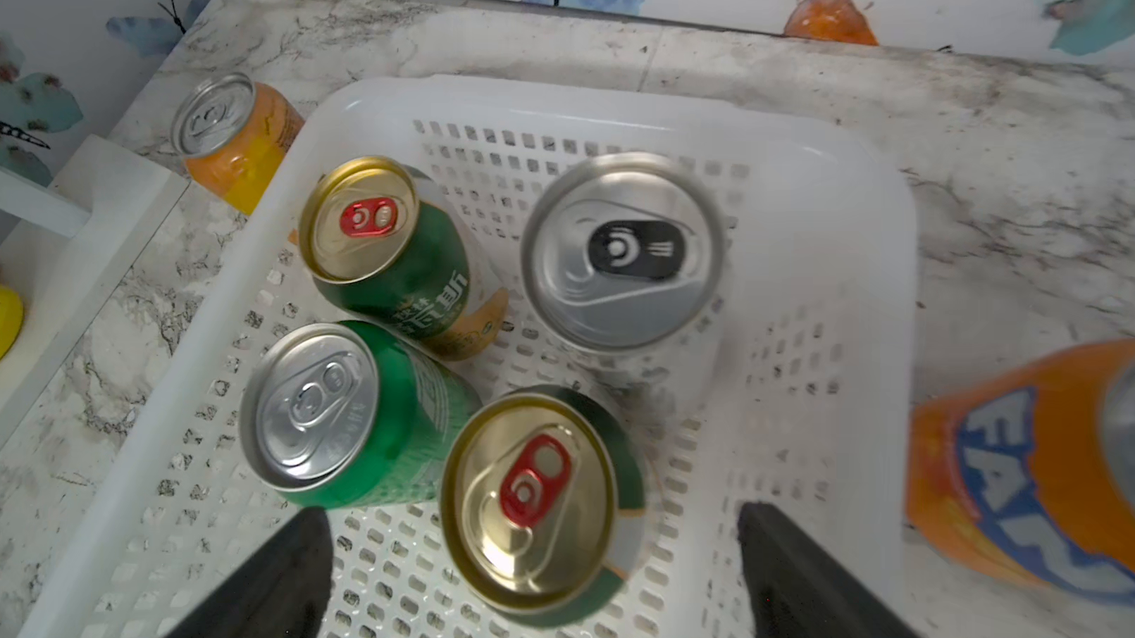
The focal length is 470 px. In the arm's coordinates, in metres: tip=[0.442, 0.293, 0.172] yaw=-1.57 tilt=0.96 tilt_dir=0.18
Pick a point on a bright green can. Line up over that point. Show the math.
Bright green can: at (349, 411)
Where the gripper would land: (562, 535)
Offset right in the picture ≈ -0.073 m
Offset up in the picture ≈ 0.034 m
Picture right, in the arm's axes = (cos(yaw), sin(yaw)) = (cos(-1.57), sin(-1.57)) = (0.001, -1.000)
Picture up, in the arm's axes = (-sin(yaw), cos(yaw)) = (1.000, 0.001)
Move = offset right * picture right + offset up * picture up = -0.073 * (0.001, -1.000) + 0.034 * (1.000, 0.001) = (0.034, 0.073) m
Goal = tip + move = (0.442, 0.293) + (0.034, 0.073) = (0.476, 0.366) m
Length of the move = sqrt(0.034^2 + 0.073^2) = 0.081 m
Lined up before moving (within 0.02 m)? 0.081 >= 0.02, so no
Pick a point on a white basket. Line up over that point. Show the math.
White basket: at (575, 97)
Where the gripper would land: (562, 535)
Offset right in the picture ≈ 0.009 m
Offset up in the picture ≈ 0.159 m
Picture right, in the arm's axes = (cos(yaw), sin(yaw)) = (cos(-1.57), sin(-1.57)) = (0.001, -1.000)
Picture up, in the arm's axes = (-sin(yaw), cos(yaw)) = (1.000, 0.001)
Move = offset right * picture right + offset up * picture up = 0.009 * (0.001, -1.000) + 0.159 * (1.000, 0.001) = (0.159, -0.009) m
Goal = tip + move = (0.442, 0.293) + (0.159, -0.009) = (0.601, 0.284) m
Length of the move = sqrt(0.159^2 + (-0.009)^2) = 0.159 m
Lined up before moving (within 0.02 m)? 0.159 >= 0.02, so no
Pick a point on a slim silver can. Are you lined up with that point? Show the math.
Slim silver can: at (623, 251)
Where the gripper would land: (562, 535)
Offset right in the picture ≈ 0.024 m
Offset up in the picture ≈ 0.062 m
Picture right, in the arm's axes = (cos(yaw), sin(yaw)) = (cos(-1.57), sin(-1.57)) = (0.001, -1.000)
Picture up, in the arm's axes = (-sin(yaw), cos(yaw)) = (1.000, 0.001)
Move = offset right * picture right + offset up * picture up = 0.024 * (0.001, -1.000) + 0.062 * (1.000, 0.001) = (0.062, -0.024) m
Goal = tip + move = (0.442, 0.293) + (0.062, -0.024) = (0.504, 0.269) m
Length of the move = sqrt(0.062^2 + (-0.024)^2) = 0.066 m
Lined up (within 0.02 m)? 0.066 >= 0.02, so no
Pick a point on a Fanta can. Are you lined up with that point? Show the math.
Fanta can: at (1053, 471)
Where the gripper would land: (562, 535)
Offset right in the picture ≈ 0.125 m
Offset up in the picture ≈ 0.015 m
Picture right, in the arm's axes = (cos(yaw), sin(yaw)) = (cos(-1.57), sin(-1.57)) = (0.001, -1.000)
Picture up, in the arm's axes = (-sin(yaw), cos(yaw)) = (1.000, 0.001)
Move = offset right * picture right + offset up * picture up = 0.125 * (0.001, -1.000) + 0.015 * (1.000, 0.001) = (0.015, -0.125) m
Goal = tip + move = (0.442, 0.293) + (0.015, -0.125) = (0.457, 0.168) m
Length of the move = sqrt(0.015^2 + (-0.125)^2) = 0.126 m
Lined up (within 0.02 m)? 0.126 >= 0.02, so no
